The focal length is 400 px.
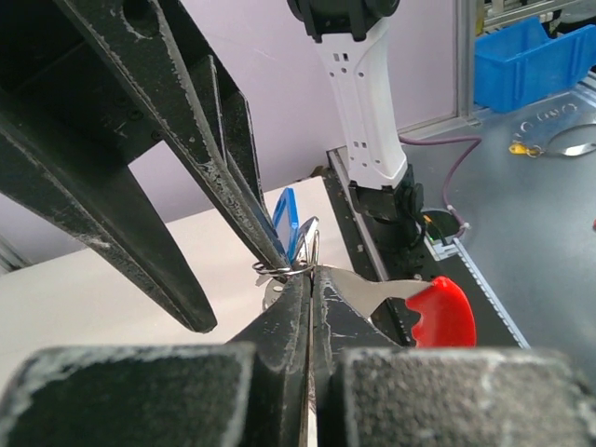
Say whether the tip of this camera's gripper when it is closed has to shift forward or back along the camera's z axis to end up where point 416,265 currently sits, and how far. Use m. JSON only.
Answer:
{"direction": "forward", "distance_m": 0.417}

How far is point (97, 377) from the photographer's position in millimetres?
33

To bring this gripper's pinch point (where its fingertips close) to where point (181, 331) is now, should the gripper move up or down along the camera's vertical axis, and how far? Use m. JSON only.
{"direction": "down", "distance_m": 0.146}

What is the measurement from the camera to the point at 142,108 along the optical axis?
0.105m

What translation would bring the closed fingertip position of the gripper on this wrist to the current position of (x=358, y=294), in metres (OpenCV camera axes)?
(0.019, 0.010, 0.008)

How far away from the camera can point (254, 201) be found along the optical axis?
130 mm

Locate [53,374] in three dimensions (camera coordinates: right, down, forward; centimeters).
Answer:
(-2.0, 1.2, 3.4)

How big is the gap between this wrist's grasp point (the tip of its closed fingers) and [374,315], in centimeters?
42.4

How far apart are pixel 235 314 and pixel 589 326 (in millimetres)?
465

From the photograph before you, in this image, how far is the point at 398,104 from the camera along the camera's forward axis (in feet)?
2.636

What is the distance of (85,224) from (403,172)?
43.4cm

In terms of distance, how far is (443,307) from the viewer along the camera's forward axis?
6.27 inches

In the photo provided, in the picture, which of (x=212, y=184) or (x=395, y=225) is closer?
(x=212, y=184)

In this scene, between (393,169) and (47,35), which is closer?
(47,35)

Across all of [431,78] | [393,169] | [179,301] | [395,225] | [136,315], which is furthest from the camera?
[431,78]

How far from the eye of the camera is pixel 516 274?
20.43 inches

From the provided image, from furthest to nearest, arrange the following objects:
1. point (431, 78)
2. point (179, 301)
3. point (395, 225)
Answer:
point (431, 78)
point (395, 225)
point (179, 301)

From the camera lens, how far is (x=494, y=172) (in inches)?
26.40

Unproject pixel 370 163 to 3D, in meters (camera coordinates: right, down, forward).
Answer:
(0.087, -0.072, 0.476)

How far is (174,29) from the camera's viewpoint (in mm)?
126

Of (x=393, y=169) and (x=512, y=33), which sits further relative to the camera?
(x=512, y=33)

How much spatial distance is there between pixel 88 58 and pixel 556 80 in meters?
0.902

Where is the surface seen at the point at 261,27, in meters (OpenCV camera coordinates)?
(-0.062, -0.335, 0.686)

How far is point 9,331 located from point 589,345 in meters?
0.885

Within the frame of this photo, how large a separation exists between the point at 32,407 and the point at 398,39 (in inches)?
31.49

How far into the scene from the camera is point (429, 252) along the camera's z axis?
57.9cm
